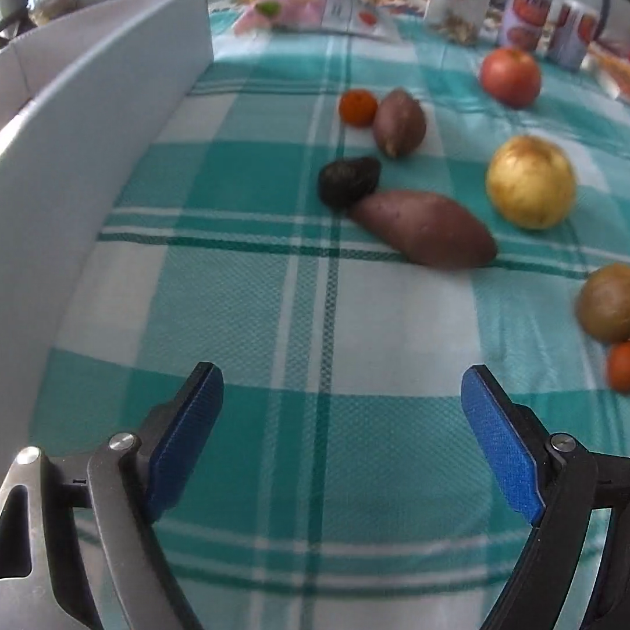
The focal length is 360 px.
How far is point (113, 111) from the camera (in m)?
0.190
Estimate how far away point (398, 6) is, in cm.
72.2
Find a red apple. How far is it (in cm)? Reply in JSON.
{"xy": [511, 77], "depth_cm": 28.7}
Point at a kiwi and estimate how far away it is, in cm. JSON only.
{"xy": [612, 309], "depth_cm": 15.8}
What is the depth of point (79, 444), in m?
0.132
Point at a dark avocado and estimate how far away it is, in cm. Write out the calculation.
Position in the image: (348, 180)
Endpoints: (317, 186), (379, 183)
Size in pixels = √((379 − 317)² + (186 − 183)²) = 62 px
True size ≈ 3.7 cm
Distance from the camera = focal length × true size / size in pixels = 360 × 3.7 / 62 = 21.5 cm
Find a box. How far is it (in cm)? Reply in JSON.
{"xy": [54, 132], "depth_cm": 13.8}
